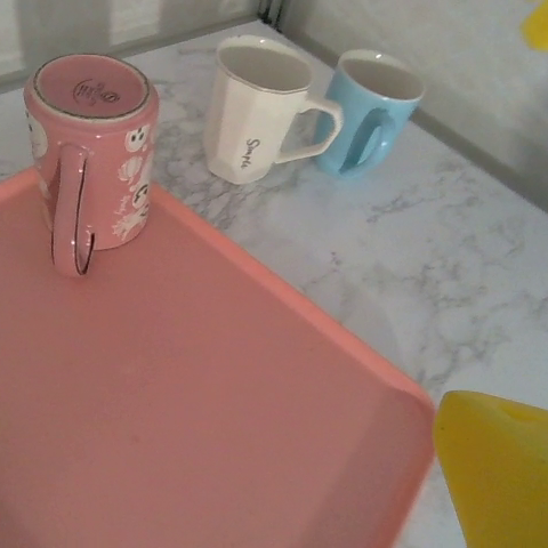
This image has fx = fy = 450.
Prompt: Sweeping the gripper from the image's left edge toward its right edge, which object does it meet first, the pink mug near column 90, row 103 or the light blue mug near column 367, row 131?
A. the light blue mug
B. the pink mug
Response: B. the pink mug

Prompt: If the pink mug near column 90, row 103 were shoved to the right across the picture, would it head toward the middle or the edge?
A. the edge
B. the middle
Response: B. the middle

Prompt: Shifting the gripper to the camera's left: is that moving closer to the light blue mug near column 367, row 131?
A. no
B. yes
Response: A. no

